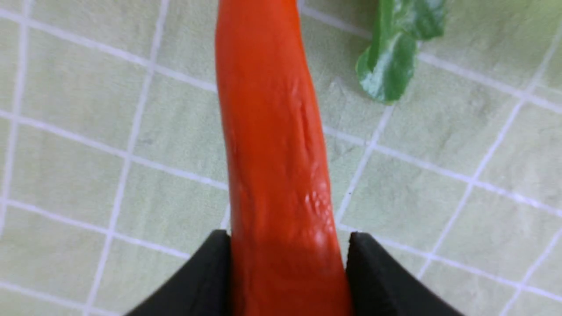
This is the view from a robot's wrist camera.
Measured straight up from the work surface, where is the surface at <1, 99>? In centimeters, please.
0.0
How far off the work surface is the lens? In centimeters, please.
15.9
